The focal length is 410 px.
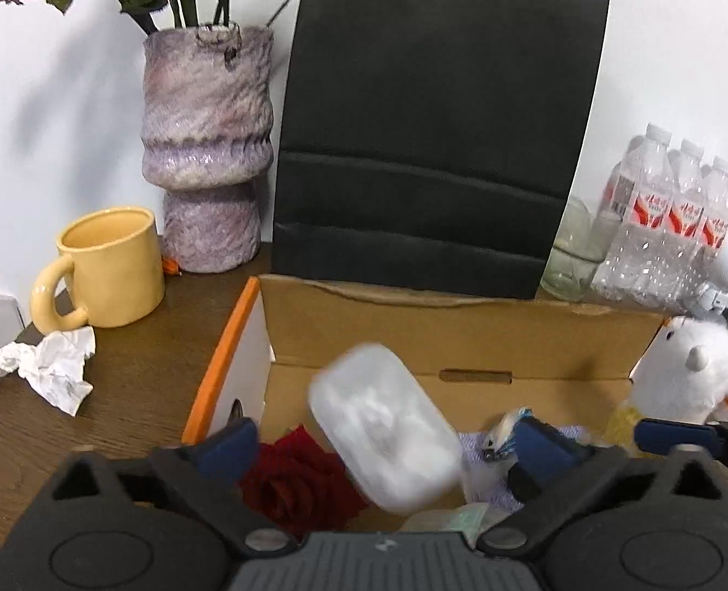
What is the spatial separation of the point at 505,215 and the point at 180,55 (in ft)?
1.043

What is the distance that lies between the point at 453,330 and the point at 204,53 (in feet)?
0.988

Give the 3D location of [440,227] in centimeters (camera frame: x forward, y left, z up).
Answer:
(35.8, -6.8, 6.1)

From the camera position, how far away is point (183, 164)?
32.4cm

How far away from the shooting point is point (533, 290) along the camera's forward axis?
1.242 ft

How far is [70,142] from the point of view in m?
0.437

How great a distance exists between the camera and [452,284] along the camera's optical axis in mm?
382

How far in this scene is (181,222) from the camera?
1.224 ft

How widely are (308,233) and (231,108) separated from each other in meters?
0.134

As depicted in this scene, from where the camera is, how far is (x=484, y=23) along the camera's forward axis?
26.9 cm

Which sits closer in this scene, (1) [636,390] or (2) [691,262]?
(1) [636,390]

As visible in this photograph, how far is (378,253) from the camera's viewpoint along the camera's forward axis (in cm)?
37.0

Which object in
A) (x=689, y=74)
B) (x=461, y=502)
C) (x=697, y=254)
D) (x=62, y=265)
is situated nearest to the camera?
(x=461, y=502)

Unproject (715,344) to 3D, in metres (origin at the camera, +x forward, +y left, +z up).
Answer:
(0.161, -0.192, -0.023)

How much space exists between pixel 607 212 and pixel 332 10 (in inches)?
15.04

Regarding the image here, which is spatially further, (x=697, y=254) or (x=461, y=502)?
(x=697, y=254)

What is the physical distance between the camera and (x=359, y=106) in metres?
0.310

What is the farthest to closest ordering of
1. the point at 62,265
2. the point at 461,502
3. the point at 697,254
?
1. the point at 697,254
2. the point at 62,265
3. the point at 461,502

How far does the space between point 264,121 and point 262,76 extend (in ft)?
0.145

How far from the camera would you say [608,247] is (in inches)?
16.52

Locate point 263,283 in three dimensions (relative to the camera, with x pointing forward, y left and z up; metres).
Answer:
(0.259, 0.065, 0.008)

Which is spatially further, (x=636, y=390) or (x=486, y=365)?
(x=486, y=365)

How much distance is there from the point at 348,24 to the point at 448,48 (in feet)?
0.271
